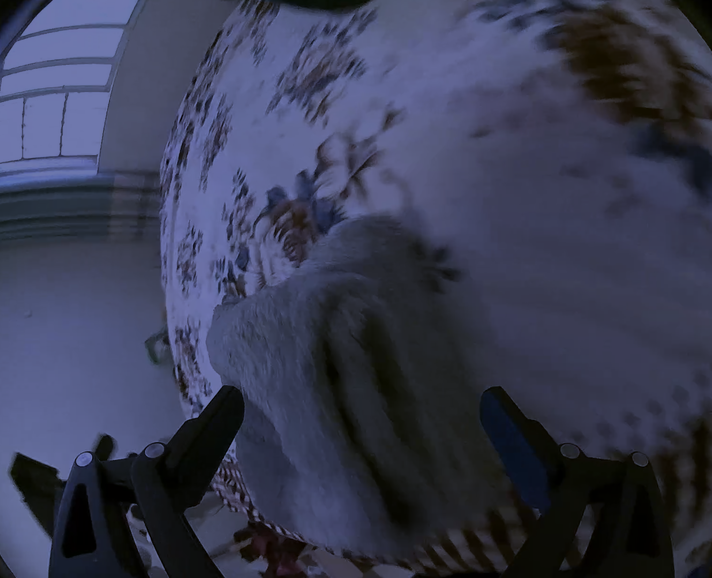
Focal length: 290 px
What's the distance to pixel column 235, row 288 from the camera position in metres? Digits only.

0.4

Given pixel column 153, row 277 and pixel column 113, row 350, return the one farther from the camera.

pixel column 153, row 277

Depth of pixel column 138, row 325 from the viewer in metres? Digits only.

1.7

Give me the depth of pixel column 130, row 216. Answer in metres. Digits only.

1.5

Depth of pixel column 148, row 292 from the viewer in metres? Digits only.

1.8

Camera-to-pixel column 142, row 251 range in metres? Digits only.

1.9

